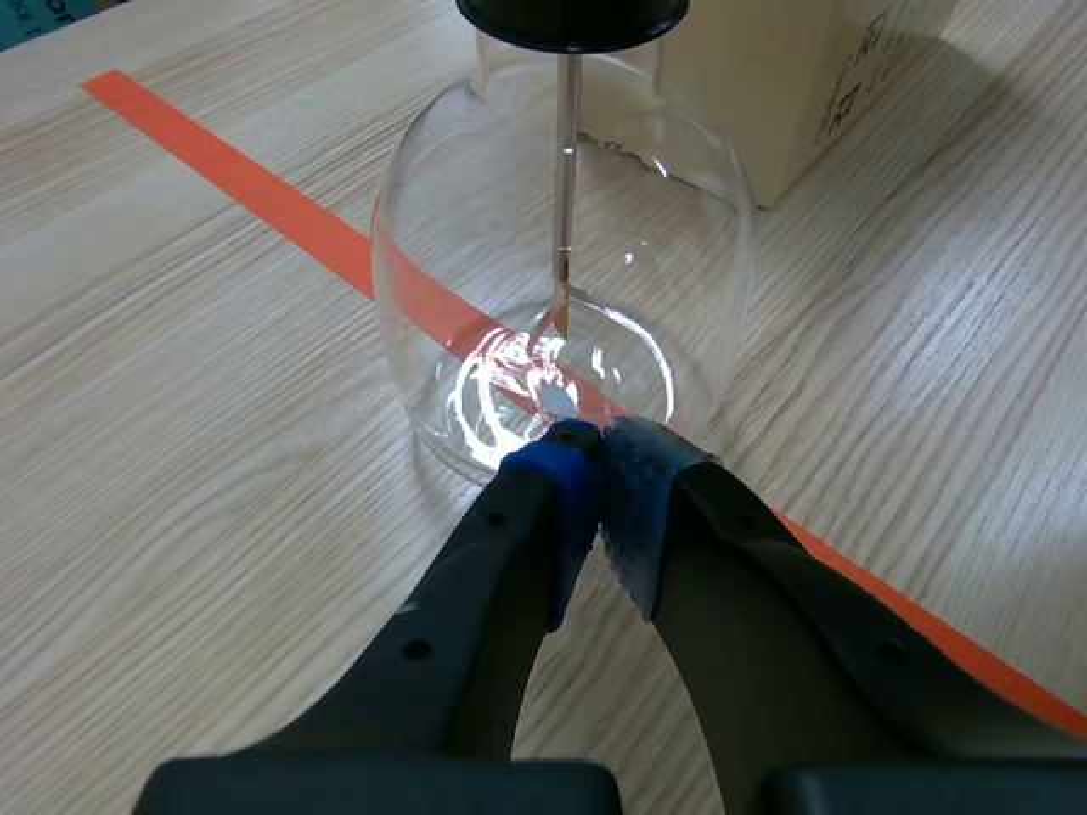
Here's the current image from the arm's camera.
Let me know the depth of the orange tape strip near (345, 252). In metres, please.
About 0.245 meters.
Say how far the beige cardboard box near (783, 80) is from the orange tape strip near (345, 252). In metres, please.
Around 0.161 meters.
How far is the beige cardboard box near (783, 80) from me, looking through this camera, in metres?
Roughly 0.215 meters.
